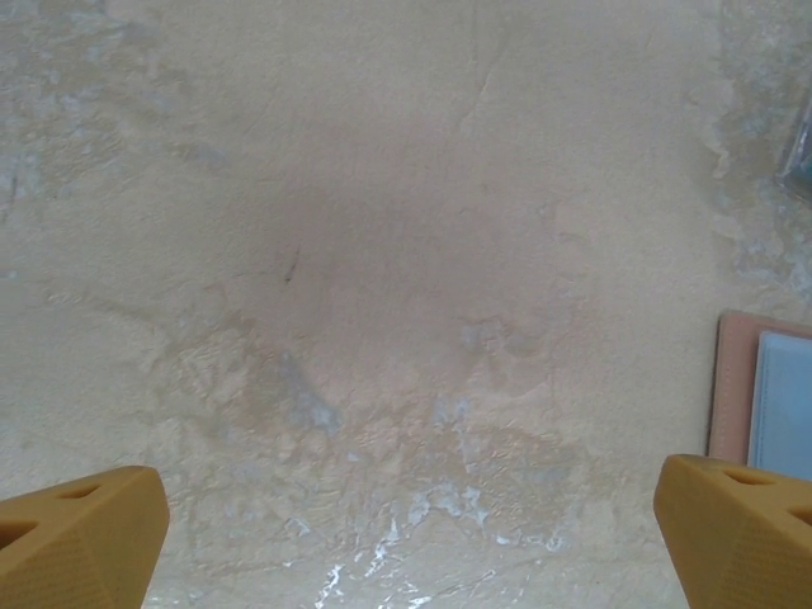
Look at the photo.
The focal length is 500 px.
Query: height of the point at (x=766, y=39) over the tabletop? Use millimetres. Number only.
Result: 0
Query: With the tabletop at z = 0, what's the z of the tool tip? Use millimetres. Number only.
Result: 91
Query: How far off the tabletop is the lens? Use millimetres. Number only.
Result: 187
